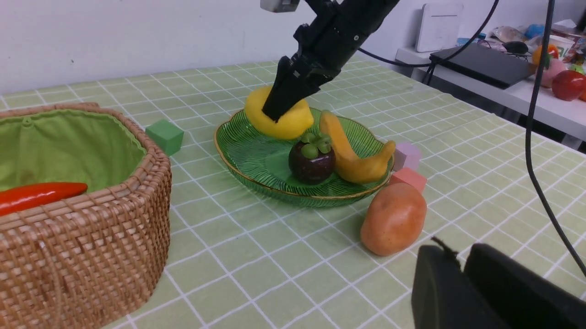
### Any idea how wide the potato is? No need to be exact. Tell me briefly.
6 cm

### Tell me the distance between the camera and the potato. No need to be exact. Answer in a sentence.
The depth is 42 cm.

